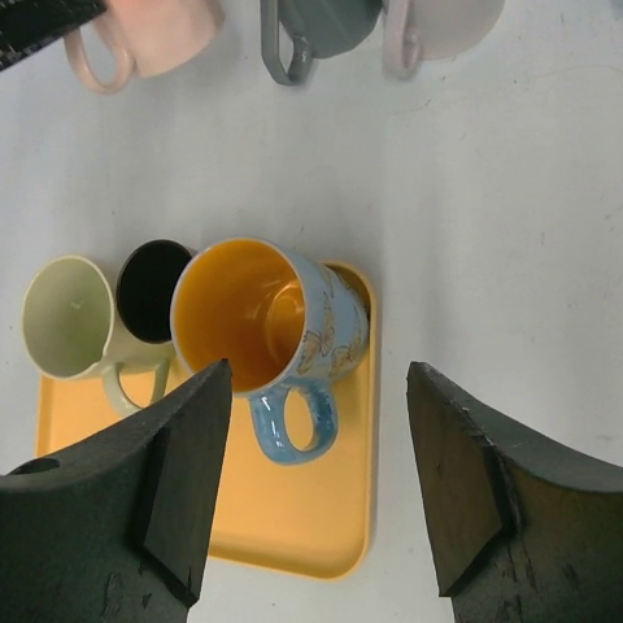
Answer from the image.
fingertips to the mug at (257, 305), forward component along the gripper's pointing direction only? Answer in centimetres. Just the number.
14.9
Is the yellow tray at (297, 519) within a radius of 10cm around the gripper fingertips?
no
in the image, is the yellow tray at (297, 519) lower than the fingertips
yes
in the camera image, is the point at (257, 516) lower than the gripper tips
yes
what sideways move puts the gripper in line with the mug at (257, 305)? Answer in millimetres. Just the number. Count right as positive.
-44
